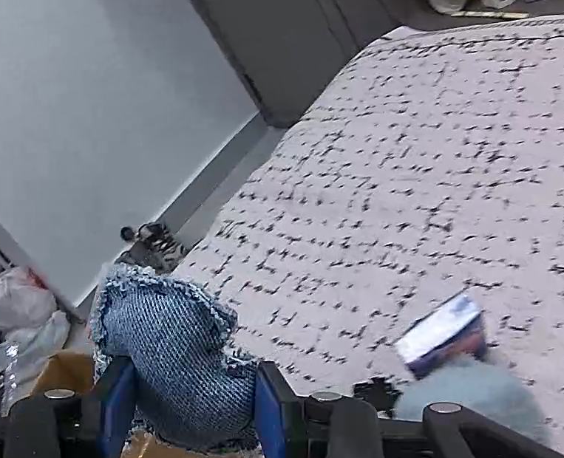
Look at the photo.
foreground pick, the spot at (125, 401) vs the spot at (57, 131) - The spot at (125, 401)
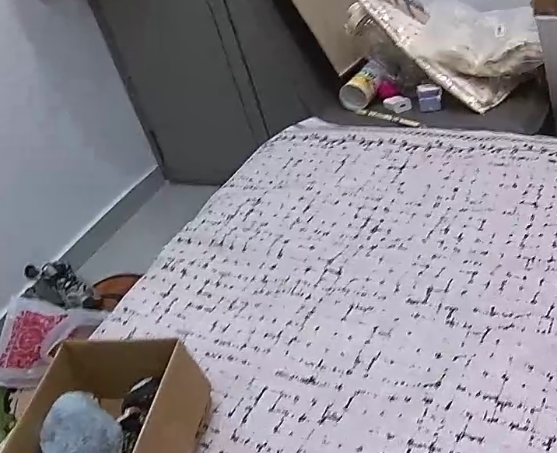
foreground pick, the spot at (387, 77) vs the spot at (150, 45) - The spot at (387, 77)
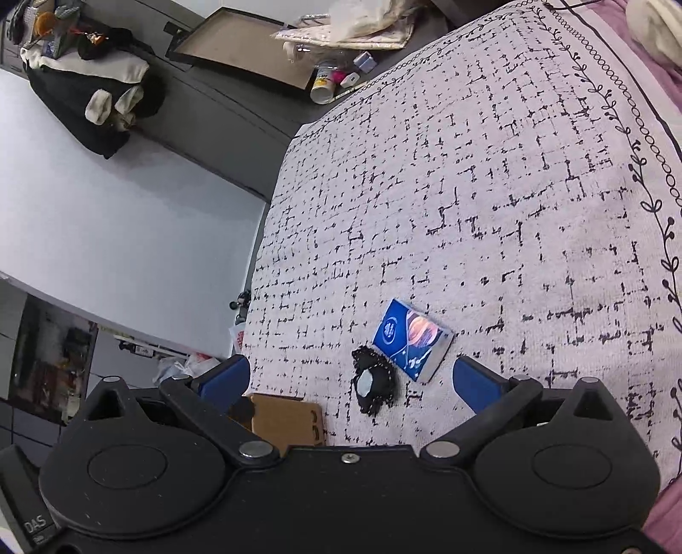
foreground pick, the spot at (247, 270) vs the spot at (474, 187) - The spot at (474, 187)
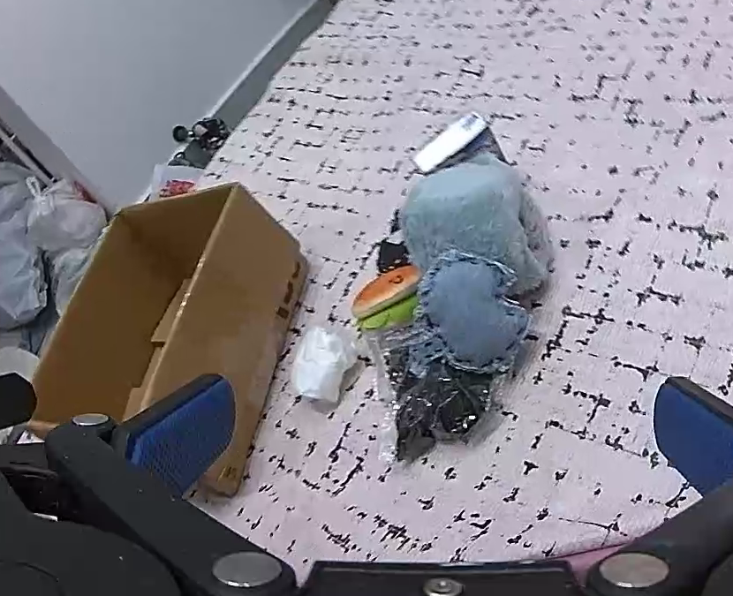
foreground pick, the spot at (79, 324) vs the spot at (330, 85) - The spot at (79, 324)
